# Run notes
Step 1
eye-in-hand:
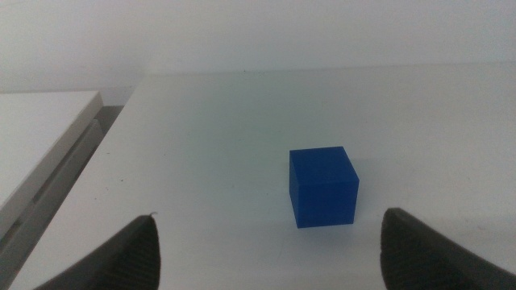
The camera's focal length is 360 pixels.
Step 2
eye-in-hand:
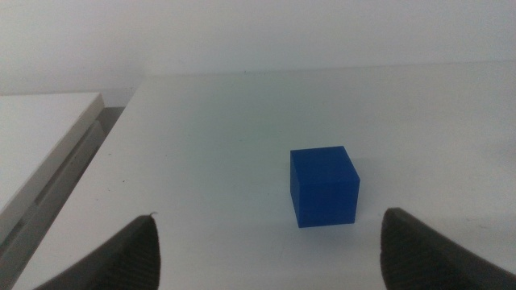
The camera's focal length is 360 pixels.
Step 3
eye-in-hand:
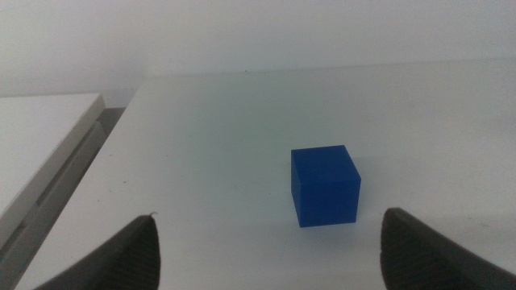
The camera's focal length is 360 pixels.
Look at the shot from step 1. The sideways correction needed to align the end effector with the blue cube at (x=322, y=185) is 0.048m to the right.
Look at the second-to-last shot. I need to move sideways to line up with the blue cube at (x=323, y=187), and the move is 0.049m to the right.
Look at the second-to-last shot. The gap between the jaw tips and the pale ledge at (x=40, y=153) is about 0.407m.
